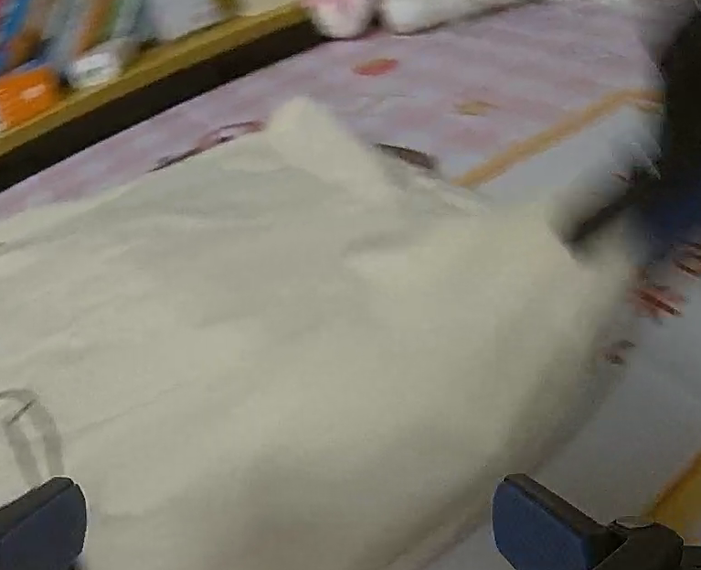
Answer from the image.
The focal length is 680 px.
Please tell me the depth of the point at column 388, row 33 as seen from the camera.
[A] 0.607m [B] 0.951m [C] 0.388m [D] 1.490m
[A]
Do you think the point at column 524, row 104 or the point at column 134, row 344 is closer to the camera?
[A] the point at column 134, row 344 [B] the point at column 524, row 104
[A]
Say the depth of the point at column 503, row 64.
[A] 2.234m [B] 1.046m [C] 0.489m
[C]
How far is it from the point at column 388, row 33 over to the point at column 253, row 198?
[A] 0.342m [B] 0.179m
[A]
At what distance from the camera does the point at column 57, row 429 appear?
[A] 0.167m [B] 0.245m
[B]
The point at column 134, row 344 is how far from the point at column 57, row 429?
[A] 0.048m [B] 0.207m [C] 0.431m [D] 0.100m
[A]
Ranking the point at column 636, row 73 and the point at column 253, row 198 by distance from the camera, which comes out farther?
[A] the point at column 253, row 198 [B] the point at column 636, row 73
[B]
